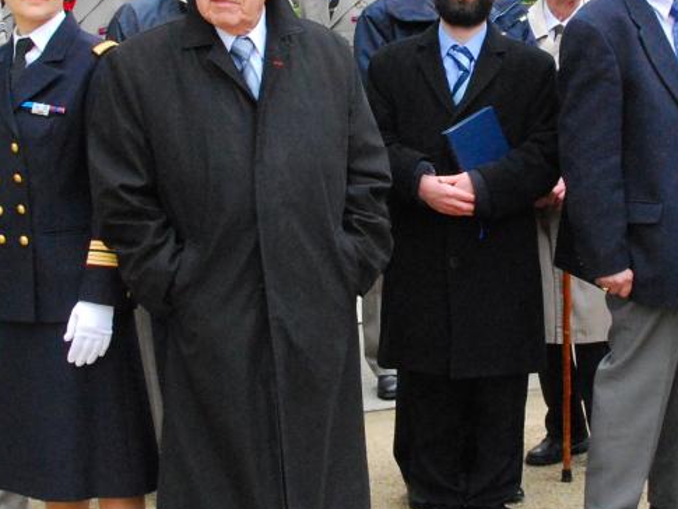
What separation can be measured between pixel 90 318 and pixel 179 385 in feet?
0.99

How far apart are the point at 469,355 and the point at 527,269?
1.18ft

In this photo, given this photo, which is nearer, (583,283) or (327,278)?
(327,278)

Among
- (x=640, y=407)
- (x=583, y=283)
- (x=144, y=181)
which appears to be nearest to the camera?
(x=144, y=181)

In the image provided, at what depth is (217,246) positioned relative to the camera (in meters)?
4.05

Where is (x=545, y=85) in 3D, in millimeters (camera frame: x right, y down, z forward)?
(686, -560, 5261)

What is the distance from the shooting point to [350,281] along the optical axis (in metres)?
4.22

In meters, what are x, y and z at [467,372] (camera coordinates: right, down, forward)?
(0.42, 0.38, 5.14)

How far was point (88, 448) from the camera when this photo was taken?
4361mm

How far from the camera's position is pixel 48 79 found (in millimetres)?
4418

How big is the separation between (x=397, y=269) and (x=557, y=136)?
686 mm

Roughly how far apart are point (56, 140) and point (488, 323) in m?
1.58

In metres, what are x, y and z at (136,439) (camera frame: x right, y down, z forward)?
(-0.56, 0.51, 4.38)

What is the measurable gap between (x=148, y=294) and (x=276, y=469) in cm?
56

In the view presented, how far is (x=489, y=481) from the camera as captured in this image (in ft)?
17.3

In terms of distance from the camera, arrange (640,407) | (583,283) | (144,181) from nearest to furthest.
(144,181), (640,407), (583,283)

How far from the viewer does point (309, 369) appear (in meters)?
4.11

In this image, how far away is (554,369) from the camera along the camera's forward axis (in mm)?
6327

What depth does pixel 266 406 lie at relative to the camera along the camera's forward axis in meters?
4.10

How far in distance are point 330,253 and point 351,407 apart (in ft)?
1.43

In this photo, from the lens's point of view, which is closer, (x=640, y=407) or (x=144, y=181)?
(x=144, y=181)

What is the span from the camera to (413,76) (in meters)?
5.31

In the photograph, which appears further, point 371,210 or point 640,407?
point 640,407
